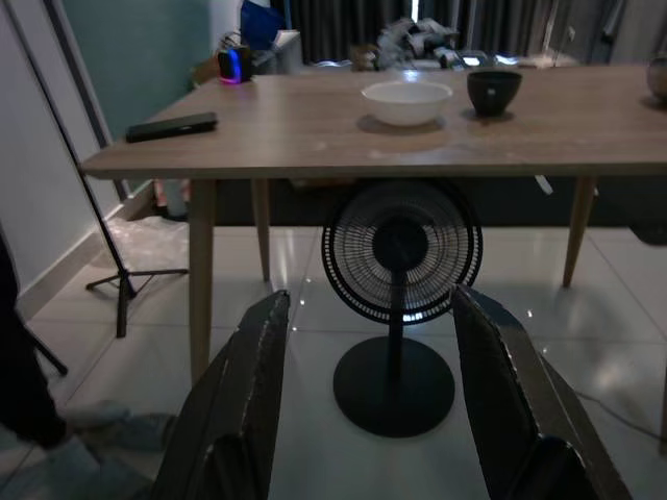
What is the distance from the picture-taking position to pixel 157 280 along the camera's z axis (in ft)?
5.066

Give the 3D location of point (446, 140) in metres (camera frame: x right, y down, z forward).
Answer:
(0.165, -0.165, 0.654)

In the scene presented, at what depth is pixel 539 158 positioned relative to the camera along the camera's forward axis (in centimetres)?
58.1

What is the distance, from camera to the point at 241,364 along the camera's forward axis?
7.8cm

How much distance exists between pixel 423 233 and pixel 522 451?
81.8cm

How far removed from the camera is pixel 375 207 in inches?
33.98

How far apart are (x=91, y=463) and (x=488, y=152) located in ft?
3.280

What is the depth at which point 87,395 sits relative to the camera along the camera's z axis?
1128 millimetres

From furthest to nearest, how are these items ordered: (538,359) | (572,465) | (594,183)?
(594,183)
(538,359)
(572,465)

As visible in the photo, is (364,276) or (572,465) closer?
(572,465)

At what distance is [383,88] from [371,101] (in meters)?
0.069

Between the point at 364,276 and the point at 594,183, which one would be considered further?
the point at 594,183

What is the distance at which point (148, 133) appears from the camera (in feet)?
2.399

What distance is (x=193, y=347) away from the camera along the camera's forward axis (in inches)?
34.40

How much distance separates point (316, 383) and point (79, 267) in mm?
1080

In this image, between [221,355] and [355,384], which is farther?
[355,384]

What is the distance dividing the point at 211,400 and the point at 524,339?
0.066 metres

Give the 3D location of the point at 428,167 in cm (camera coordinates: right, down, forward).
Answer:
(12.4, -11.1, 58.8)

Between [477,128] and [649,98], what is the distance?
0.369m

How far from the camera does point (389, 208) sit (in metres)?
0.861

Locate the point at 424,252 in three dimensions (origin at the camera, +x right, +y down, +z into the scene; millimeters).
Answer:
(177, 8, 880)

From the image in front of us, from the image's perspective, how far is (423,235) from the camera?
2.861 feet

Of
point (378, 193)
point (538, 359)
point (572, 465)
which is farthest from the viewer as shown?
point (378, 193)
